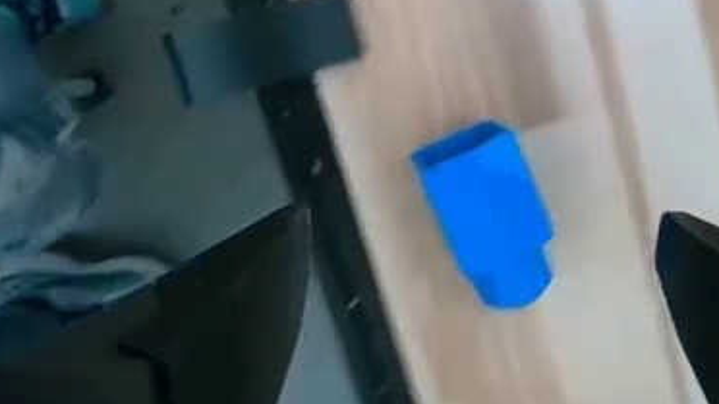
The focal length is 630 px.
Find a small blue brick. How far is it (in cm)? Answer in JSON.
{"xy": [484, 211], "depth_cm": 19.3}
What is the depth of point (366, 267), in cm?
22.3
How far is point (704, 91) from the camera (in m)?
0.235
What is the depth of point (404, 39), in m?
0.216
